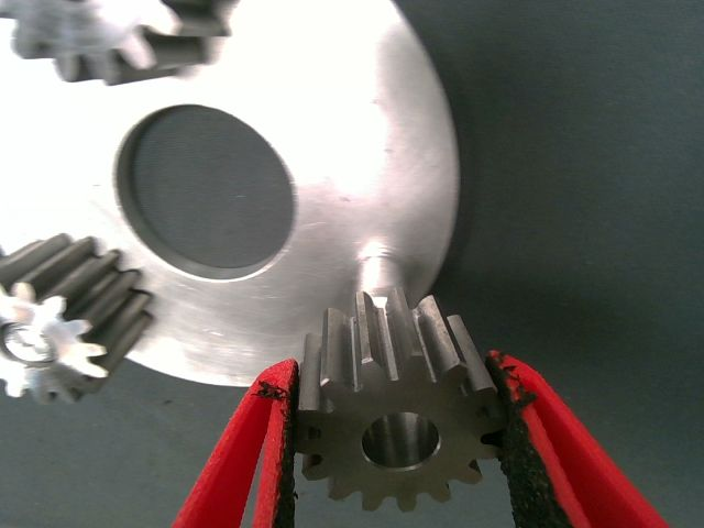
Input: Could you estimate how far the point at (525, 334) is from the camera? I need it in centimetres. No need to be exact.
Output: About 14 centimetres.
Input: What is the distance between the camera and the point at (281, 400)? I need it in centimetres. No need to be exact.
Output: The point at (281, 400) sits about 8 centimetres away.
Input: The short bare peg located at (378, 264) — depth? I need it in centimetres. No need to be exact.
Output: Roughly 13 centimetres.
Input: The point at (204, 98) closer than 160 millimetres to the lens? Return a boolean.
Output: True
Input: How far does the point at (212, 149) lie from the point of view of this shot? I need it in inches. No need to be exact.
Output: About 5 inches from the camera.
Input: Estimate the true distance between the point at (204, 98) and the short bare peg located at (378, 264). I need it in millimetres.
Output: ~65 millimetres
